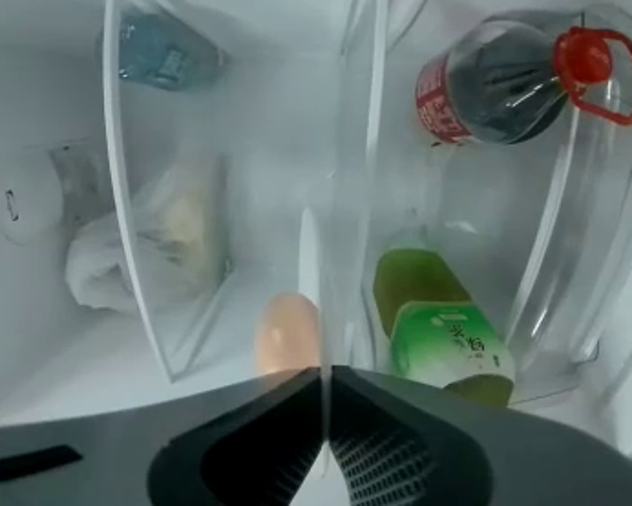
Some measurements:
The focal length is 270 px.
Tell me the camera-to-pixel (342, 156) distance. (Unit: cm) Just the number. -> 43.3
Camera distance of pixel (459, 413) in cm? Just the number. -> 7.0
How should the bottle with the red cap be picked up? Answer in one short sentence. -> Grip it firmly by its red handle or around its body, and lift it steadily because it may be heavy.
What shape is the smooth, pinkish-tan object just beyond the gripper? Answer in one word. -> Oval
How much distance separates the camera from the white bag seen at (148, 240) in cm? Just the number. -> 37.5
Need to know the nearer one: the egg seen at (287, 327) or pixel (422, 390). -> pixel (422, 390)
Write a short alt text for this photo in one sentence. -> A gripper reaches into a fridge holding a few bottles, a plastic bag and other items.
